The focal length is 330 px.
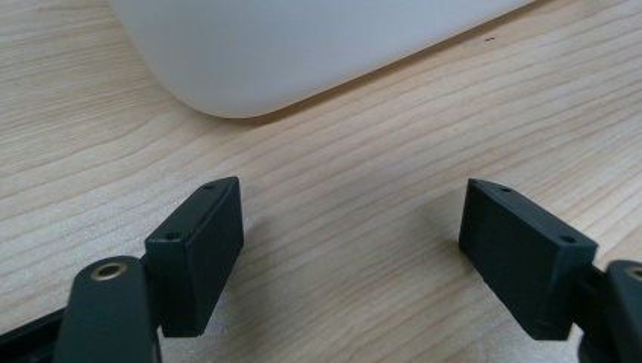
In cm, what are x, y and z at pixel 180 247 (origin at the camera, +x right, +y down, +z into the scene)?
(-2.8, 1.3, 6.5)

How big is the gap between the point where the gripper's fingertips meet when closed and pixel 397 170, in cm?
2.3

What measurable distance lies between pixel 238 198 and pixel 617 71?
17.2 cm

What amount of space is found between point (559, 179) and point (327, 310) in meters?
0.096

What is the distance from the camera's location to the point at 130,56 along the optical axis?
14.7 centimetres

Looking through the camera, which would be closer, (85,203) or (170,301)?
(170,301)

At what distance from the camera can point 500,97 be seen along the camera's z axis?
13.7 centimetres

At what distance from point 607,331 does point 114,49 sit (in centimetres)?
19.1

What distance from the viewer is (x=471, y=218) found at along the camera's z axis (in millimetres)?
88

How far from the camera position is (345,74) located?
122 millimetres

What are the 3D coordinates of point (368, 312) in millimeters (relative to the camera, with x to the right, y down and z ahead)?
(14, 39, 97)

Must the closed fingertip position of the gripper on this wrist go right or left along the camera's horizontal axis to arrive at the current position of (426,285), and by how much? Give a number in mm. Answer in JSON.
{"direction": "right", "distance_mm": 23}

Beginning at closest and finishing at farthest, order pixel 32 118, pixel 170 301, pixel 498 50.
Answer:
pixel 170 301, pixel 32 118, pixel 498 50

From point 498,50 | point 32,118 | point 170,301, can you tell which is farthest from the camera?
point 498,50

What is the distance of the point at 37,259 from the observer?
0.337 feet

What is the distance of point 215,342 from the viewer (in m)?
0.093

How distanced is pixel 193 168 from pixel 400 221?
0.076m

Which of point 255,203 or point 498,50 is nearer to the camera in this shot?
point 255,203

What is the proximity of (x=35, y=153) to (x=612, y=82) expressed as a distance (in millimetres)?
236

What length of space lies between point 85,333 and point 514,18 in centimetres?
20.2

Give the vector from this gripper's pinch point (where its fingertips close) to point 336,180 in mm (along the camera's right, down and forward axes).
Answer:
(-4, -8, 5)

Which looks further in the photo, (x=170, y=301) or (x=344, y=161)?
(x=344, y=161)

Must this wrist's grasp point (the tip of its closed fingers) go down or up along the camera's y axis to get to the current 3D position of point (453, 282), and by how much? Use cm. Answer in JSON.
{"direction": "down", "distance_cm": 2.4}

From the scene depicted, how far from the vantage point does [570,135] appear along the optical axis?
128 millimetres

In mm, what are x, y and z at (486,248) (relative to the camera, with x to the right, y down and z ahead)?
(41, 17, 81)

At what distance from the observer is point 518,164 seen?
0.400 ft

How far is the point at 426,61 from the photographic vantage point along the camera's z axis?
147mm
